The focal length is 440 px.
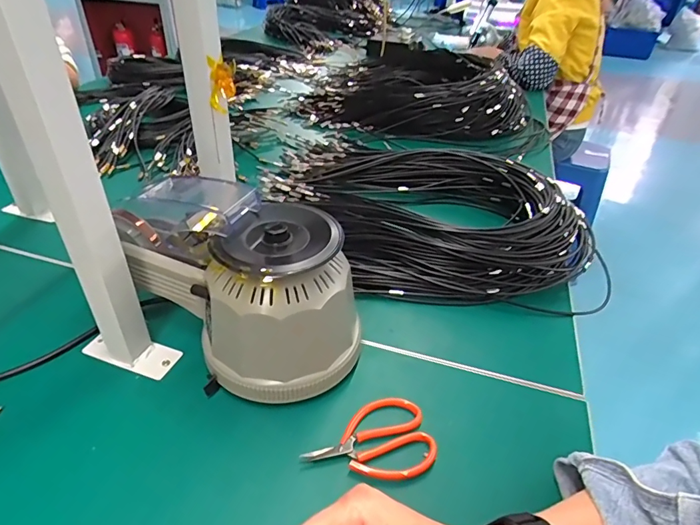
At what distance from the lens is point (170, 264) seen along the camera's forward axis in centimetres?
43.3

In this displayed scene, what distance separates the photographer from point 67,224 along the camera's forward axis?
371 mm

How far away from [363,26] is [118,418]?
1.984m

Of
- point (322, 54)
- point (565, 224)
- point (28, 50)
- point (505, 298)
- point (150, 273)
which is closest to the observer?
point (28, 50)

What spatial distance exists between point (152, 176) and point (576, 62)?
4.288 ft

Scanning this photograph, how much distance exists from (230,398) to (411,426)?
6.84 inches

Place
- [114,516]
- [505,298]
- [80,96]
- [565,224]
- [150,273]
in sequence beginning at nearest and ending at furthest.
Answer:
[114,516]
[150,273]
[505,298]
[565,224]
[80,96]

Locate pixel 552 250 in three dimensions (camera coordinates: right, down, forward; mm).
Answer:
(260, -15, 570)

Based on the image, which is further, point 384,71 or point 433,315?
point 384,71

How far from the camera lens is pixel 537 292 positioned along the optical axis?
0.552 meters

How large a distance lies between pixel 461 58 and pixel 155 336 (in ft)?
3.285

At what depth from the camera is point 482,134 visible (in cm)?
102.3

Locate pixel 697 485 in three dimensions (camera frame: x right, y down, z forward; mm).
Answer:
(237, 152, 303)

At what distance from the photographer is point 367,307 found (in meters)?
0.536

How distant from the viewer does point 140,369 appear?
45.6 centimetres

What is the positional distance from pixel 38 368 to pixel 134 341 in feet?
0.339

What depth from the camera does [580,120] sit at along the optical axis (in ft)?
5.021

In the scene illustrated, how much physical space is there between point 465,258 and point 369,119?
60.7 cm

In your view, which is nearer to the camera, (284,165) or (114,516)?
(114,516)

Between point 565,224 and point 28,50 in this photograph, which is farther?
point 565,224

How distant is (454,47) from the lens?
5.967ft

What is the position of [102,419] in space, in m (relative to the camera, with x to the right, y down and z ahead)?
(-0.228, 0.144, 0.410)

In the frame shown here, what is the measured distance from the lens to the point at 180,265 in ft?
1.414
